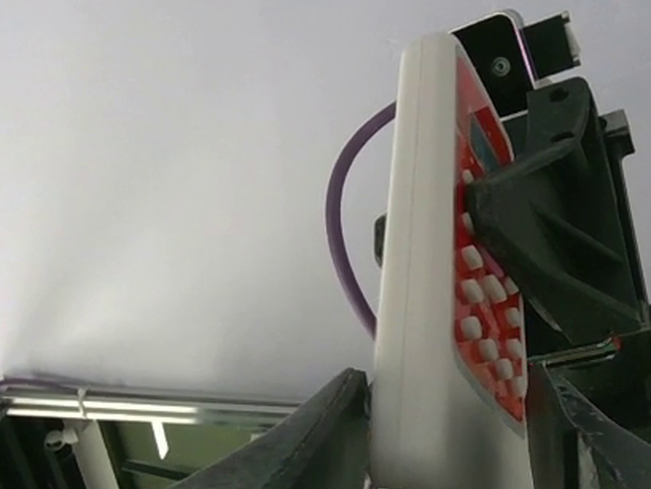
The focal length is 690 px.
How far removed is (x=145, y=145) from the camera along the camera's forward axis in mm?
748

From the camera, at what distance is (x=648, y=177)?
2.130 feet

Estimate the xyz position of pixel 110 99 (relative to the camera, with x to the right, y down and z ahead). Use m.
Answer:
(-0.203, -0.139, 0.729)

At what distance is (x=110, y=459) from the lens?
10.372ft

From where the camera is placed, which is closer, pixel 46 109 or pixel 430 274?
pixel 430 274

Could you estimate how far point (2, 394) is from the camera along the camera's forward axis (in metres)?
0.938

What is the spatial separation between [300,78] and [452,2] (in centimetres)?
16.0

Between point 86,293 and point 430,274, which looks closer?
point 430,274

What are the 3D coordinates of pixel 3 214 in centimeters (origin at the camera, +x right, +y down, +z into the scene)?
(-34.5, -3.0, 83.0)

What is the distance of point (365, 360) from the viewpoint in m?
0.839

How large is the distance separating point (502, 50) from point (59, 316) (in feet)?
2.433

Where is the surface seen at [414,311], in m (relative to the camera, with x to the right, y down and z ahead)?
(0.018, 0.013, 0.134)

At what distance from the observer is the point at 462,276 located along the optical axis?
5.72 inches

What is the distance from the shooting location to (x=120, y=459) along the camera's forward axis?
3.158 metres

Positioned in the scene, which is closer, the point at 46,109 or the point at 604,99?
the point at 604,99

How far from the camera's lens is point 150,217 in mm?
792

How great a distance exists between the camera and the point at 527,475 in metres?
0.145

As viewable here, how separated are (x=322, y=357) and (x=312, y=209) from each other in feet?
0.667

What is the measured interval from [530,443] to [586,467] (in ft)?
0.176

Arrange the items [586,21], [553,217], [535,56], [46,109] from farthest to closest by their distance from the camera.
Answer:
[46,109], [586,21], [535,56], [553,217]

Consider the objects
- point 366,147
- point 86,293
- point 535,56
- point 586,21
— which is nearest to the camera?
point 535,56

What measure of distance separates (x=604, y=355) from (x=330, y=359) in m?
0.653

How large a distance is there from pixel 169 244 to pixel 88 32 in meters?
0.228
